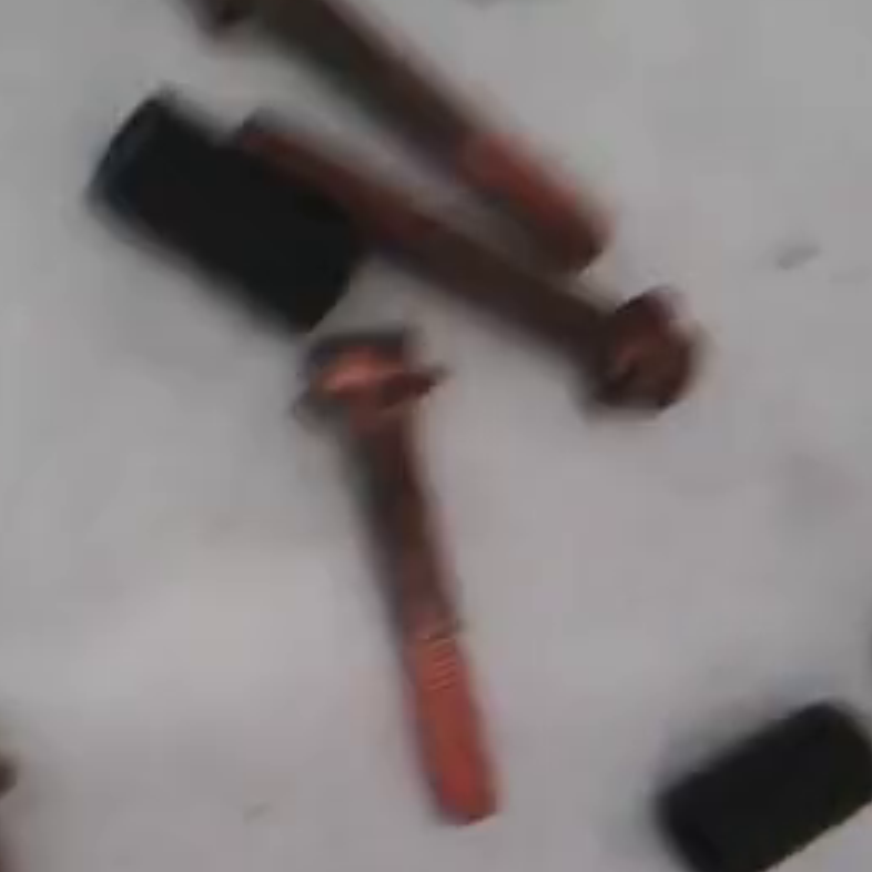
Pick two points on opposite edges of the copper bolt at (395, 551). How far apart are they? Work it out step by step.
Real span ~ 6.5 cm
Opposite edges: (367, 333), (423, 768)
Apparent span = sqrt((423 - 367)**2 + (768 - 333)**2) = 439 px
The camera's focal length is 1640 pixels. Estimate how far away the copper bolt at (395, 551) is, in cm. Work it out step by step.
Depth = focal length * real span / apparent span = 1640 * 6.5 / 439 = 24.3 cm
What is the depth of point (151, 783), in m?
0.23
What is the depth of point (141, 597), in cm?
22.6
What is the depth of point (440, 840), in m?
0.25
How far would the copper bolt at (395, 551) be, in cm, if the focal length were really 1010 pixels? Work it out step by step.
Depth = focal length * real span / apparent span = 1010 * 6.5 / 439 = 15.0 cm
